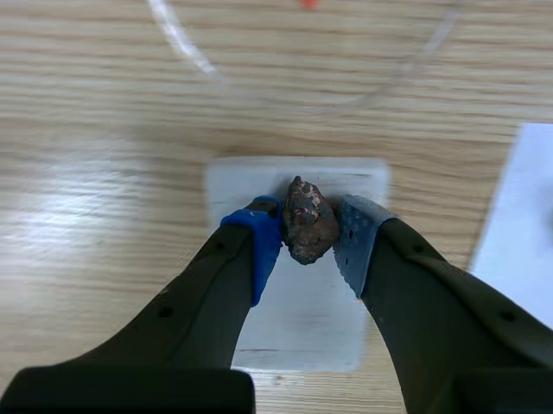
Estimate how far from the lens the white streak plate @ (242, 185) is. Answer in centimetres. 11.2 centimetres
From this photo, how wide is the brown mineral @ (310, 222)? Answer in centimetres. 2.0 centimetres
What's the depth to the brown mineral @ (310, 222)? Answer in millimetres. 124 millimetres
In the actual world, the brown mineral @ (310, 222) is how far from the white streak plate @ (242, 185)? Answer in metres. 0.029 metres
